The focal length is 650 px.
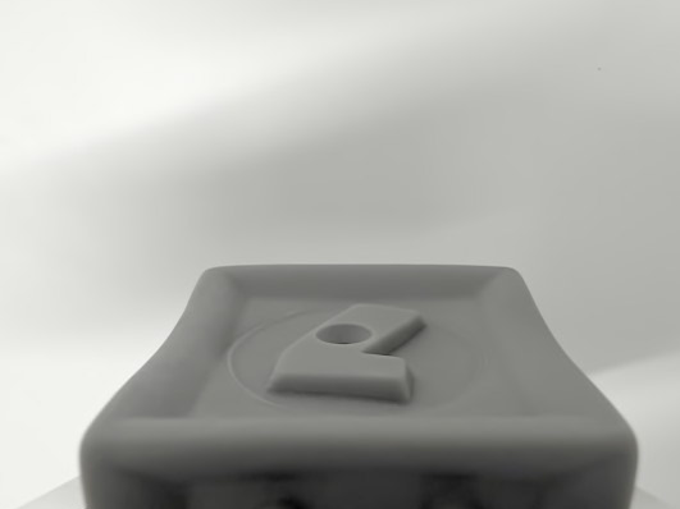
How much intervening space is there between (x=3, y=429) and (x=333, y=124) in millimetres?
113

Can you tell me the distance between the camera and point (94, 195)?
0.491ft

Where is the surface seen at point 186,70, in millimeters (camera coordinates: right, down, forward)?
(-33, -39, 141)

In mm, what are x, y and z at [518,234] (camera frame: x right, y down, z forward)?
(41, -5, 147)

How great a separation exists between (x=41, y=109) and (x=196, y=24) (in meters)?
0.039

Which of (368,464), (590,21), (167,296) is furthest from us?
(167,296)

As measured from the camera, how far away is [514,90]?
0.454 feet

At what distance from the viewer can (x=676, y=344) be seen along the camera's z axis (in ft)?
0.501

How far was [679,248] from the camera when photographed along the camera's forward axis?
0.479 ft

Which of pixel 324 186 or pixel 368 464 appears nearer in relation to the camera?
pixel 368 464

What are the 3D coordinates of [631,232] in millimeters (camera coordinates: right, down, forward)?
(66, -5, 146)

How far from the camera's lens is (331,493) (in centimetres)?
6.9

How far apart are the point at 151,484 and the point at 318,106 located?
93 mm

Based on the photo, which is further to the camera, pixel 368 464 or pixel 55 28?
pixel 55 28

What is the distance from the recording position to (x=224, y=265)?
0.152 metres

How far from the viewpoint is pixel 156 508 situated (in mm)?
70

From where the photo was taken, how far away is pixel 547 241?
14.7 cm

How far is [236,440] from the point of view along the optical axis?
0.068 m

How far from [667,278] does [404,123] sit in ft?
0.233

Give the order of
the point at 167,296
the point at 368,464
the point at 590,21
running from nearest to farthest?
1. the point at 368,464
2. the point at 590,21
3. the point at 167,296

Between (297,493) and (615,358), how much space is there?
0.364 ft
